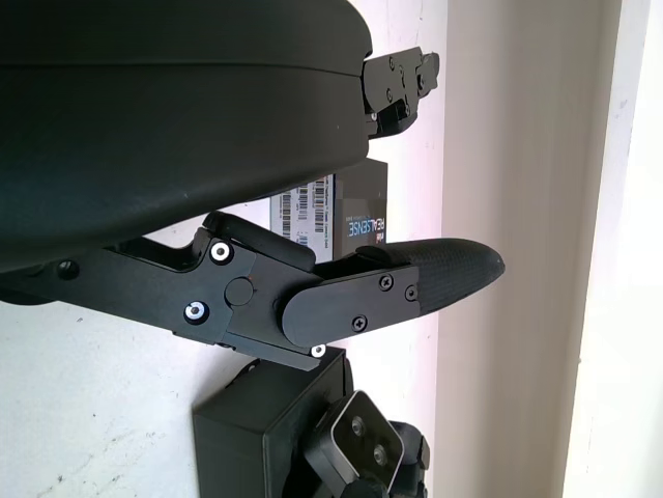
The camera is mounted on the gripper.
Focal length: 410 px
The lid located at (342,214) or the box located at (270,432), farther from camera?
The lid.
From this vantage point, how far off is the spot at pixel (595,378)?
313 millimeters.
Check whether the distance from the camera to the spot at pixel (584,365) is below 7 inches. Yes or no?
No.
